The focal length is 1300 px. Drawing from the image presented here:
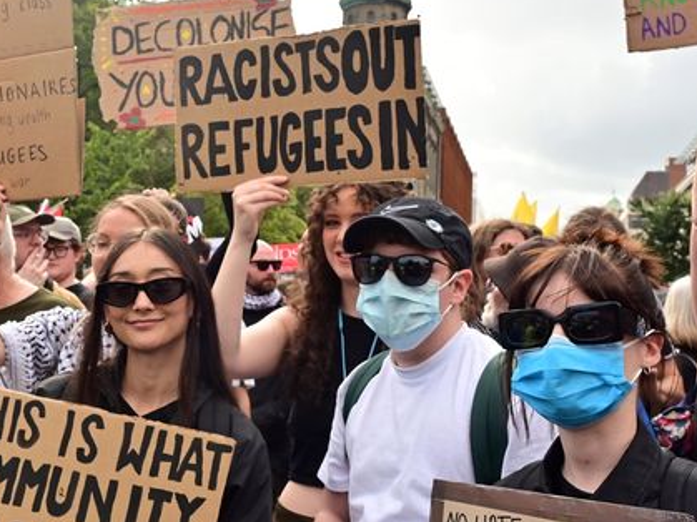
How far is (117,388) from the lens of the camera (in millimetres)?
3487

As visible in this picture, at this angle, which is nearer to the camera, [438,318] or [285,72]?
[438,318]

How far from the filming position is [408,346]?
11.4 ft

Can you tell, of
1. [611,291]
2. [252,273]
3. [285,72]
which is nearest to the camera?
[611,291]

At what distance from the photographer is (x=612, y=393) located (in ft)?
8.39

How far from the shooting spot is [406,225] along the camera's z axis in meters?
3.48

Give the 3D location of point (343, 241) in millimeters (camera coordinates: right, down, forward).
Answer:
(-16, -53, 3560)

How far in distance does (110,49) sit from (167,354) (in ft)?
14.8

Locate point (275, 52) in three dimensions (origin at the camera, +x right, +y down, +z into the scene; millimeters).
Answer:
(-260, -741, 4579)

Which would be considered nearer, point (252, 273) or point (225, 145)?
point (225, 145)

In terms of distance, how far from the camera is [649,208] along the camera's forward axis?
63135mm

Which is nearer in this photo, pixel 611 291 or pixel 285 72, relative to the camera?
pixel 611 291

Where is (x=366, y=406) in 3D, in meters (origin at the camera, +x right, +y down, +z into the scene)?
(0.05, 0.39, 3.51)

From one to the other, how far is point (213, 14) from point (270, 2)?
0.37m

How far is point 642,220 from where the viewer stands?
7462 cm

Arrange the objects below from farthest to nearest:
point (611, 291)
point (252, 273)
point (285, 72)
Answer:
point (252, 273) → point (285, 72) → point (611, 291)

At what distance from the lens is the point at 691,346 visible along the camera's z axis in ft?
19.4

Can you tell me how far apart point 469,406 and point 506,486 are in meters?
0.68

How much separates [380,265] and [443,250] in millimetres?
177

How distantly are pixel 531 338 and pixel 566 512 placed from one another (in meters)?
0.42

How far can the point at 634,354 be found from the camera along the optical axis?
2717 mm

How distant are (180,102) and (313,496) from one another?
60.9 inches

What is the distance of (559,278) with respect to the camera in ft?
9.25
